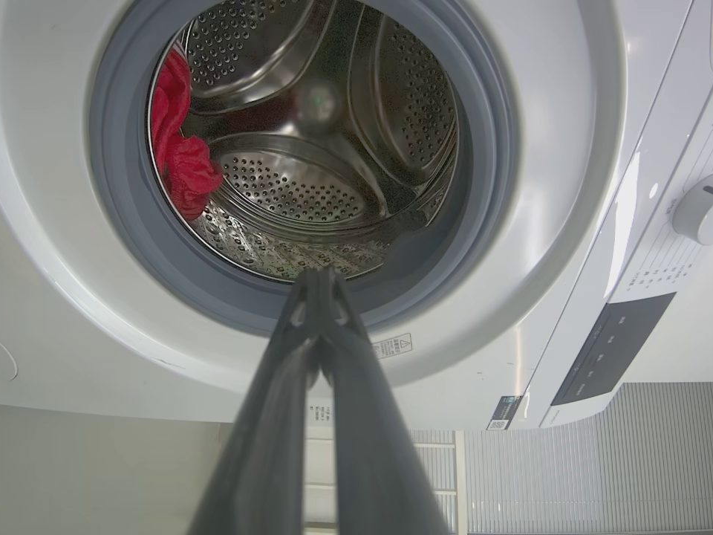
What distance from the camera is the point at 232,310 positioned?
375 mm

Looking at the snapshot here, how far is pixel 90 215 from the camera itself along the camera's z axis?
310 mm

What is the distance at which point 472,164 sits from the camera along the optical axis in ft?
0.975

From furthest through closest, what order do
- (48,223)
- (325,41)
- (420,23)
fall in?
(325,41) > (48,223) > (420,23)

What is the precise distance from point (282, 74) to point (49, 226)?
0.419 metres

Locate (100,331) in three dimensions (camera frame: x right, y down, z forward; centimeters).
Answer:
(-26.6, 6.8, 36.1)

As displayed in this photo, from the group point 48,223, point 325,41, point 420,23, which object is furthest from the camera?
point 325,41

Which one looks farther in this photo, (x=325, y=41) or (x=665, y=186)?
(x=325, y=41)

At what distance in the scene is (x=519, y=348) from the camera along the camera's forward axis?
1.275ft

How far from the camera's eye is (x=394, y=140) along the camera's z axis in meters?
0.644

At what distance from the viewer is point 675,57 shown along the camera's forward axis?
245 millimetres

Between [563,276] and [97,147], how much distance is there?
41.2 cm

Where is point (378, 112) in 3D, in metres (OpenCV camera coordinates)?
(0.036, -0.262, 0.618)

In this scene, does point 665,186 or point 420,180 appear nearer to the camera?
point 665,186

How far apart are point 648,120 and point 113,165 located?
0.412 metres

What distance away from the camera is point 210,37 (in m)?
0.558

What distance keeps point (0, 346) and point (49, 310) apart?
10.5 centimetres

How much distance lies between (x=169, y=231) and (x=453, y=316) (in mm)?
306

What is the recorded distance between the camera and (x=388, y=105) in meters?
0.612

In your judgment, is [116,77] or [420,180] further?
[420,180]

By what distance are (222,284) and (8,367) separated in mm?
283

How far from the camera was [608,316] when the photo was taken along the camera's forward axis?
0.377 m

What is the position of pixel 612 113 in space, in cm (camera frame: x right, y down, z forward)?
(18.1, -11.0, 26.7)
